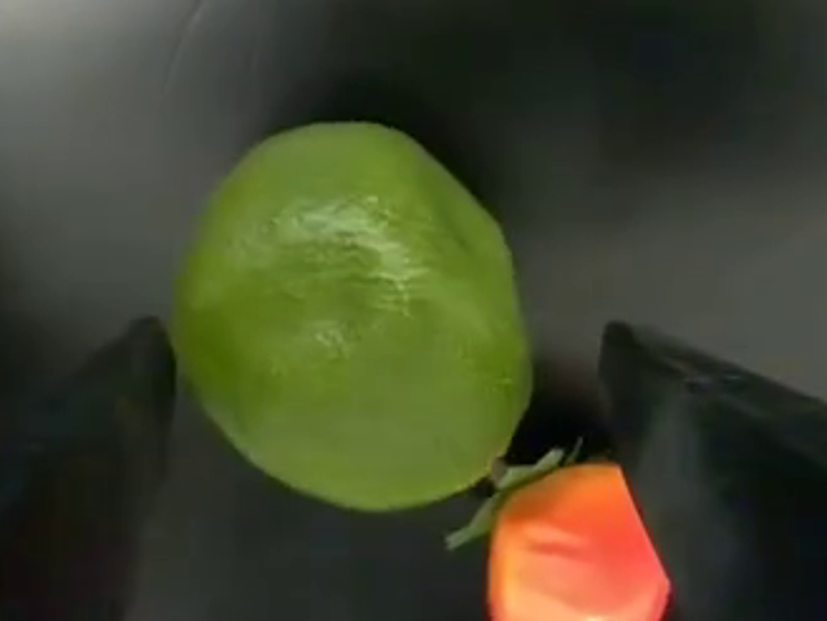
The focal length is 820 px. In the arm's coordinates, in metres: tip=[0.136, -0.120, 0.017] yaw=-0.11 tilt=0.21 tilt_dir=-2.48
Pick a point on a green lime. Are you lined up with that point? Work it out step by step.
Green lime: pixel (351, 311)
Spot straight below the gripper: (392, 355)
Offset right in the picture ≈ -0.004 m
Offset up in the picture ≈ 0.013 m
Picture right, in the arm's axes = (cos(yaw), sin(yaw)) = (cos(-0.11), sin(-0.11)) = (0.994, -0.110)
Picture up, in the arm's axes = (-sin(yaw), cos(yaw)) = (0.110, 0.994)
Move = offset right × picture right + offset up × picture up = -0.004 × (0.994, -0.110) + 0.013 × (0.110, 0.994) = (-0.003, 0.013) m
Target = tip + move = (0.136, -0.120) + (-0.003, 0.013) = (0.133, -0.107) m
Distance to move = √((-0.003)² + 0.013²) = 0.013 m
Lined up (within 0.02 m)? 0.013 < 0.02, so yes
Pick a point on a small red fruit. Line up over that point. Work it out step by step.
Small red fruit: pixel (576, 559)
Spot straight below the gripper: (392, 355)
Offset right in the picture ≈ 0.029 m
Offset up in the picture ≈ -0.034 m
Picture right, in the arm's axes = (cos(yaw), sin(yaw)) = (cos(-0.11), sin(-0.11)) = (0.994, -0.110)
Picture up, in the arm's axes = (-sin(yaw), cos(yaw)) = (0.110, 0.994)
Move = offset right × picture right + offset up × picture up = 0.029 × (0.994, -0.110) + (-0.034) × (0.110, 0.994) = (0.025, -0.037) m
Target = tip + move = (0.136, -0.120) + (0.025, -0.037) = (0.161, -0.157) m
Distance to move = √(0.025² + (-0.037)²) = 0.045 m
Lined up already (within 0.02 m)? 0.045 ≥ 0.02, so no
